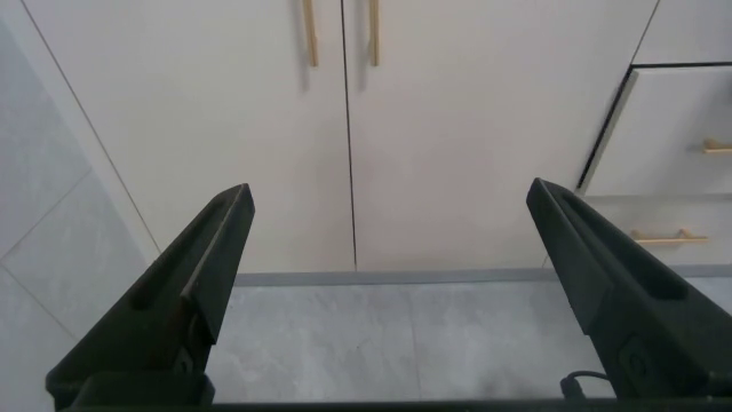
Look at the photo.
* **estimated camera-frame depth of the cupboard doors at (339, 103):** 55.4 centimeters
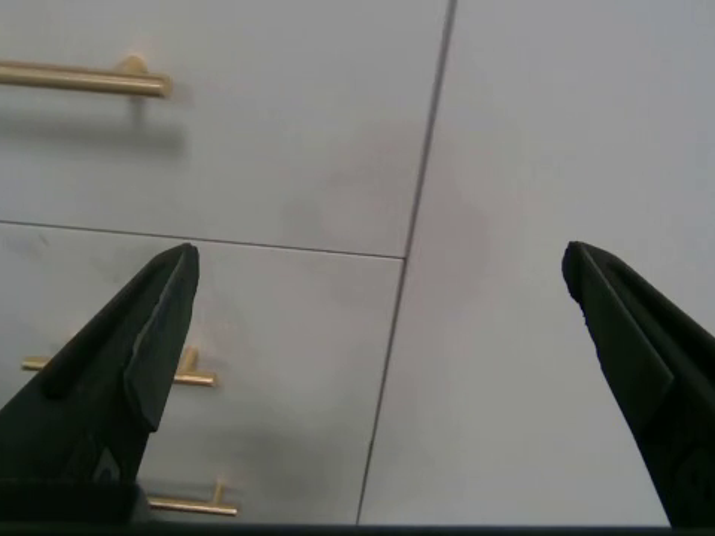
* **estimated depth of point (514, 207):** 30.1 centimeters
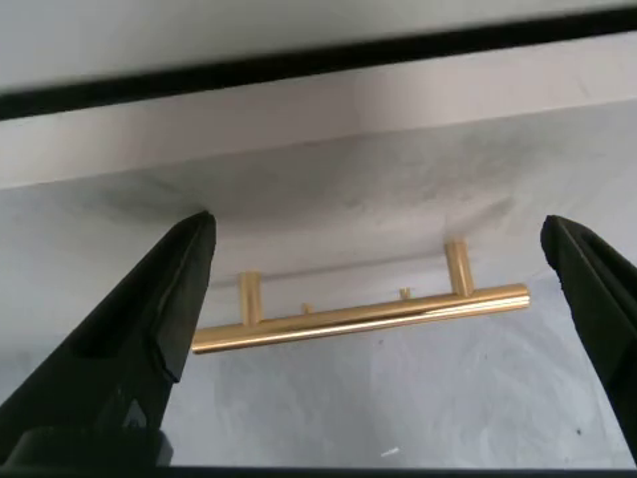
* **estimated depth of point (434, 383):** 61.1 centimeters
